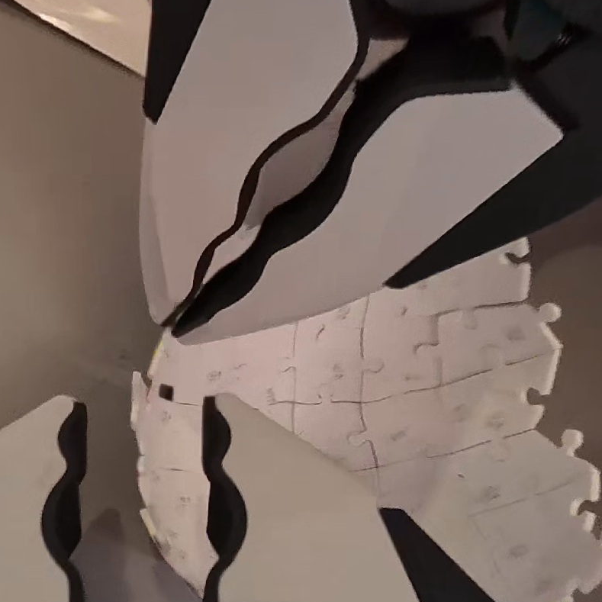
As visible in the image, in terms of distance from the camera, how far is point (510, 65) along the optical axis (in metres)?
0.127

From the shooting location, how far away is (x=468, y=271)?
215 millimetres

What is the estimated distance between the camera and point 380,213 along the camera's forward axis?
13.6 cm

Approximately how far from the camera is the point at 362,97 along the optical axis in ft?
0.453

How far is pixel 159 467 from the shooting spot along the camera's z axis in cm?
18.0

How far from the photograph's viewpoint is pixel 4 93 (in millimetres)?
234

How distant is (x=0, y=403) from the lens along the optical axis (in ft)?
0.652
